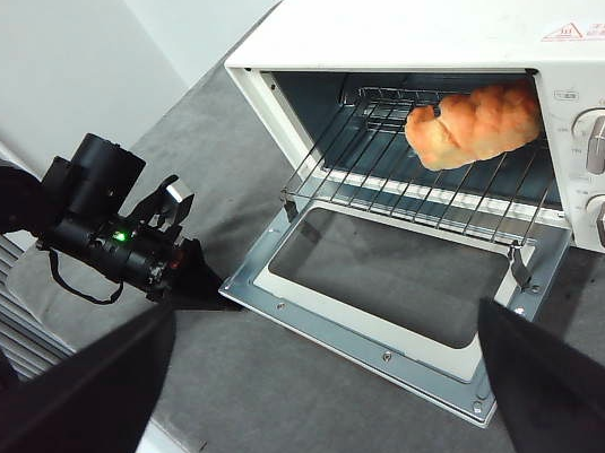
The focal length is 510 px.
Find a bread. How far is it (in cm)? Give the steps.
Position in the image: (493, 121)
Opposite edges: (465, 95), (482, 158)
Apparent size = sqrt((482 - 465)**2 + (158 - 95)**2) = 65 px
True size ~ 5.4 cm
Distance = focal length * true size / apparent size = 510 * 5.4 / 65 = 42.4 cm
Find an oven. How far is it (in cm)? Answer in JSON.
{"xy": [376, 262], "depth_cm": 50.7}
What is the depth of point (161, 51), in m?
1.607
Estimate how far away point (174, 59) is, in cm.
160.1
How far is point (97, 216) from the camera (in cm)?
46.7
